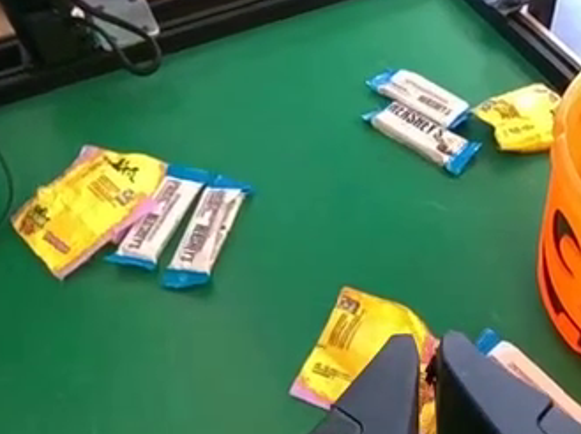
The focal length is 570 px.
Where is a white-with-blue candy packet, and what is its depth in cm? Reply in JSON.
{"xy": [186, 274], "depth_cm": 37.5}
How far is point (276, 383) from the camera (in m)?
0.34
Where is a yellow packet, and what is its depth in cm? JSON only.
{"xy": [92, 200], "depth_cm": 40.1}
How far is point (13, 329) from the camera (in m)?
0.36
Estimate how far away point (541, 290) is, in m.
0.34
